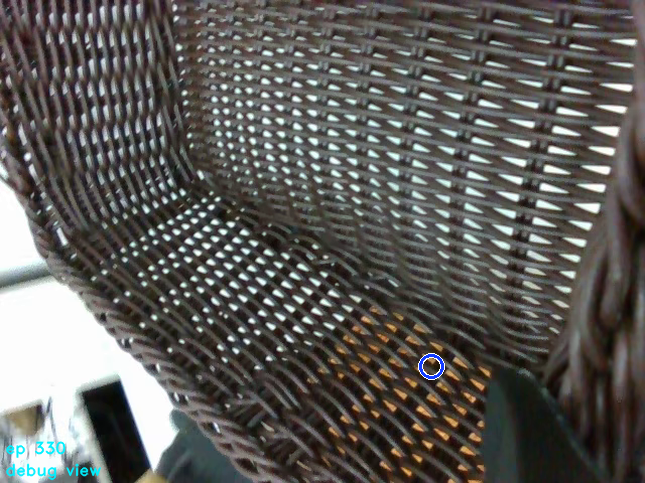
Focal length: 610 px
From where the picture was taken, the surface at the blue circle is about 0.232 meters away.
